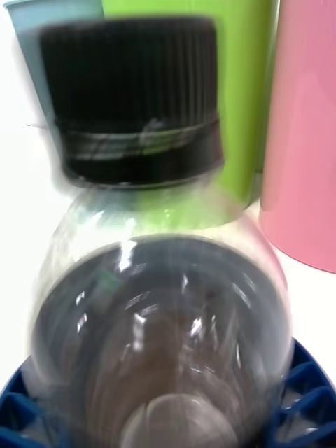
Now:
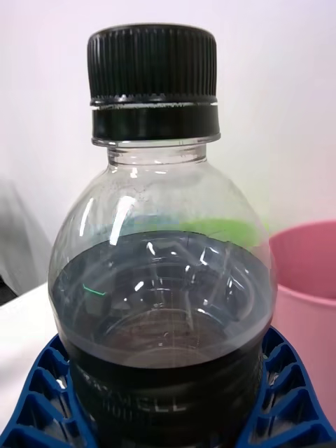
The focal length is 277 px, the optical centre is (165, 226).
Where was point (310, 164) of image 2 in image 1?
out of view
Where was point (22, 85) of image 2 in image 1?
out of view
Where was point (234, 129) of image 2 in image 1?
out of view
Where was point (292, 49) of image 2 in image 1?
out of view
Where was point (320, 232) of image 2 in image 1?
out of view
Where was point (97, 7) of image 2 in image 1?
out of view
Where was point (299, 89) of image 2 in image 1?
out of view
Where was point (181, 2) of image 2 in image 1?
out of view
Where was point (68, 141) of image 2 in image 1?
out of view
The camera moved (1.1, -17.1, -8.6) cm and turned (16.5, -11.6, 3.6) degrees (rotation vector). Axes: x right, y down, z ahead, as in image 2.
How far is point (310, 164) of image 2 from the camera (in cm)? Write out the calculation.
Same point in image 1: out of view, so can't triangulate
Depth ≈ 33.3 cm
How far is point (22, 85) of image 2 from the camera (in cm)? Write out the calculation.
Same point in image 1: out of view, so can't triangulate
Depth ≈ 78.4 cm
